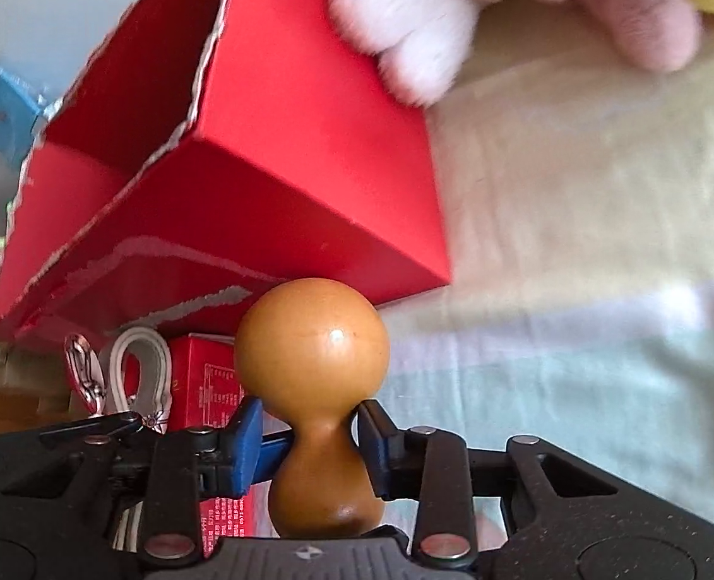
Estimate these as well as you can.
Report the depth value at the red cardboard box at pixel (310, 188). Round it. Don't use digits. Five inches
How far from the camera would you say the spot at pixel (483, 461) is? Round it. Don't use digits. Four inches
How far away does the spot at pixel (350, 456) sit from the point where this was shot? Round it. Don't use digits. Five inches
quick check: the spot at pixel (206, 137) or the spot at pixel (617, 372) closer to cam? The spot at pixel (206, 137)
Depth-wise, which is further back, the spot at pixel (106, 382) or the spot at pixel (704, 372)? The spot at pixel (106, 382)
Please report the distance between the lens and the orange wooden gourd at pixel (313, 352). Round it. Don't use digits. Five inches
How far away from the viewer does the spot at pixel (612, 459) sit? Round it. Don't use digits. Six inches
